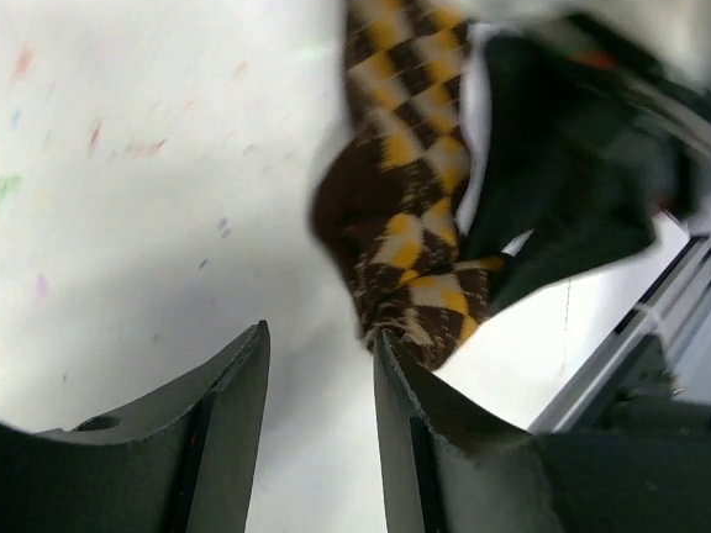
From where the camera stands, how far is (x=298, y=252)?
0.202 meters

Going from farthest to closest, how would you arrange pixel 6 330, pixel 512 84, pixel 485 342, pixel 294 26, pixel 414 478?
1. pixel 485 342
2. pixel 294 26
3. pixel 512 84
4. pixel 6 330
5. pixel 414 478

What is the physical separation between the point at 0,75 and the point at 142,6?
0.054 meters

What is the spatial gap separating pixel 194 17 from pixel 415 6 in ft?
0.344

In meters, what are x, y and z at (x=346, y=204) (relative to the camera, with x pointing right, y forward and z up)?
(-0.004, 0.207, 0.026)

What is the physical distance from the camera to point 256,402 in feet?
0.401

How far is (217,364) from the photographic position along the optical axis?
0.348 ft

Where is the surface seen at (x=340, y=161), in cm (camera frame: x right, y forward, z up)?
(-0.7, 20.8, 4.5)

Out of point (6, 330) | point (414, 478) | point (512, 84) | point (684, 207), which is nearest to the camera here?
point (414, 478)

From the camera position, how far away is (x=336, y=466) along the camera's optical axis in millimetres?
206

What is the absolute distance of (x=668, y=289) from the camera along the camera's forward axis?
1.471 feet

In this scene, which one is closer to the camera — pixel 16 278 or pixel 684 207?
pixel 16 278

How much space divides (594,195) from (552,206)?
0.024 metres

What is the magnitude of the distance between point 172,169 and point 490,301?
0.472ft

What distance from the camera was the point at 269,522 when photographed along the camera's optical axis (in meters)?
0.184

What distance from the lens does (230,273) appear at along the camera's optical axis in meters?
0.182

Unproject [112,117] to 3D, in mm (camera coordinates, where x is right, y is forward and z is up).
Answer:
(-82, 160, 50)

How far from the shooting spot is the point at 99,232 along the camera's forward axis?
0.155 m

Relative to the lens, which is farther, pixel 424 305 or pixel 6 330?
pixel 424 305

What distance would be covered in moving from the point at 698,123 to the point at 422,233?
11.0cm

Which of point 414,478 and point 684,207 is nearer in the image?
point 414,478

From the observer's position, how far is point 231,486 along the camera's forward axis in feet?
0.316

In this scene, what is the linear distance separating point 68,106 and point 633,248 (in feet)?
0.724
